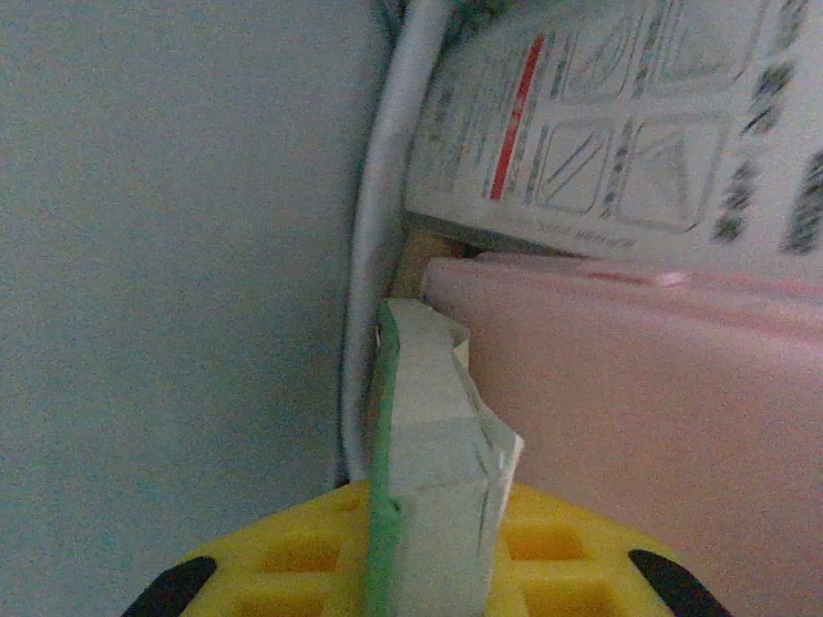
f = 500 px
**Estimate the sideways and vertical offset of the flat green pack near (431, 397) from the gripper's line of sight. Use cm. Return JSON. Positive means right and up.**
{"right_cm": 0.1, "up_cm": 3.1}

